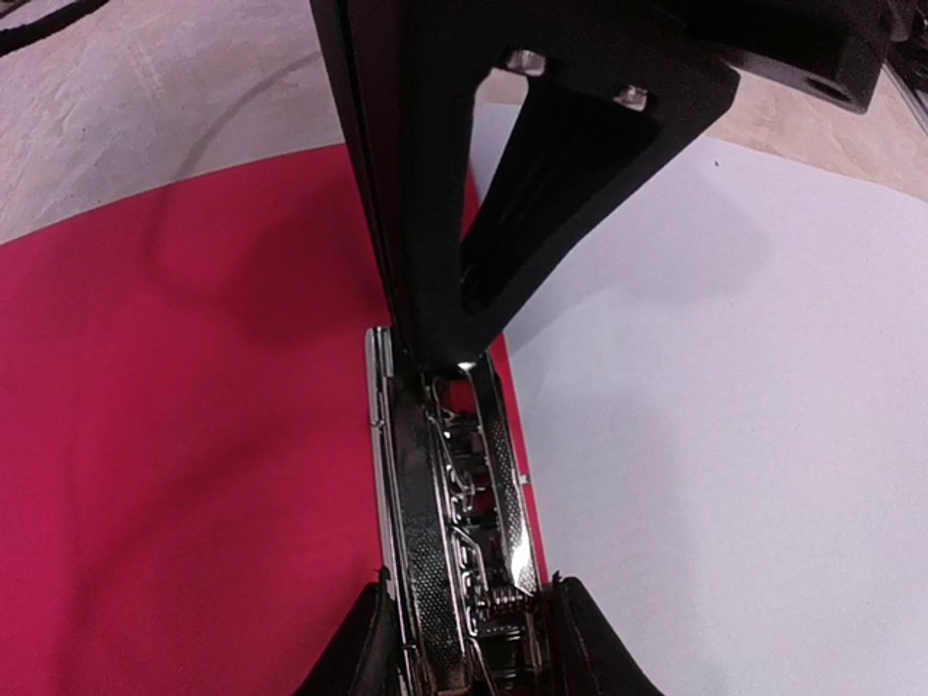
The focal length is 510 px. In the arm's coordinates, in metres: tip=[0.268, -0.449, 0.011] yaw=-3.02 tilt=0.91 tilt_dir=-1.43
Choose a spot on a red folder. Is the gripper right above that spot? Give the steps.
Red folder: at (176, 408)
Spot straight below the gripper: (471, 602)
Gap right in the image ≈ -0.074 m
Gap up in the image ≈ 0.043 m
Image right, in the arm's axes = (cos(yaw), sin(yaw)) = (cos(-3.02), sin(-3.02)) = (-0.993, -0.121)
Image up, in the arm's axes = (-sin(yaw), cos(yaw)) = (0.121, -0.993)
Move = gap right · image right + gap up · image up = -0.074 · (-0.993, -0.121) + 0.043 · (0.121, -0.993) = (0.079, -0.034) m
Target = tip + move = (0.268, -0.449) + (0.079, -0.034) = (0.347, -0.483) m
Length of the move = √(0.079² + (-0.034)²) = 0.086 m
Lined up (within 0.02 m)? 0.086 ≥ 0.02, so no
